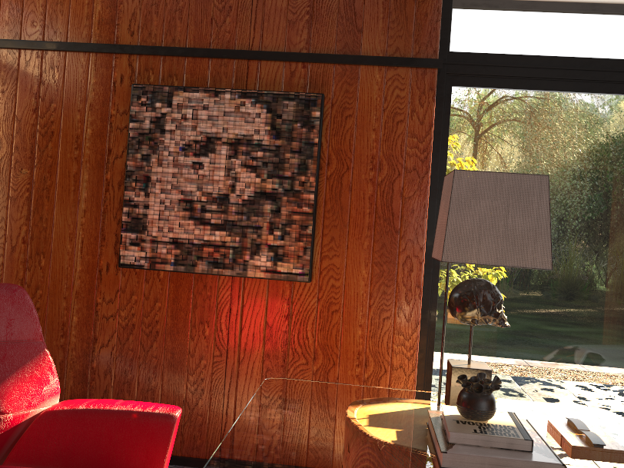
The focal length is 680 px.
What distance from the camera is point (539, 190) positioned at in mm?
1989

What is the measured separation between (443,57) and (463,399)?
1.91 meters

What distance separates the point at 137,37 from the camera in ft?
10.6

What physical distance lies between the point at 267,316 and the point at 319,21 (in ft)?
4.61

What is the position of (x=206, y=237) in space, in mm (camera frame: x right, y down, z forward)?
(-489, 18, 3148)

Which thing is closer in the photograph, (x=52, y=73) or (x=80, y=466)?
(x=80, y=466)

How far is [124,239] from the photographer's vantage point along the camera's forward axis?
3.20 m

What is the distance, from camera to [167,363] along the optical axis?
3239mm

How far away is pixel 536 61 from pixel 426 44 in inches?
20.2

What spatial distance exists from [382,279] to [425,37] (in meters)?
1.13

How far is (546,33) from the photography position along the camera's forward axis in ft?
10.4

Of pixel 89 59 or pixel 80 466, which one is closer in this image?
pixel 80 466

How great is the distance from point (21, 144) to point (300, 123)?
1.38 metres

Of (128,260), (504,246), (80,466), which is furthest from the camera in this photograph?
(128,260)

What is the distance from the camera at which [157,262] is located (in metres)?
3.17

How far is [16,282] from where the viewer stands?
330 cm

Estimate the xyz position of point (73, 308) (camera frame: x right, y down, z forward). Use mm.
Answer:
(-1151, 359, 3277)

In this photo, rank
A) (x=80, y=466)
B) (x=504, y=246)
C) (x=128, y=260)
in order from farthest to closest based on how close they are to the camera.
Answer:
(x=128, y=260)
(x=504, y=246)
(x=80, y=466)

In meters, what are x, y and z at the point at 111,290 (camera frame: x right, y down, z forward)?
(-0.96, 0.27, 3.26)

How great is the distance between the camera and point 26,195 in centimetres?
329

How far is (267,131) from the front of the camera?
314 centimetres

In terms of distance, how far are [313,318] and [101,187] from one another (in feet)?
3.92
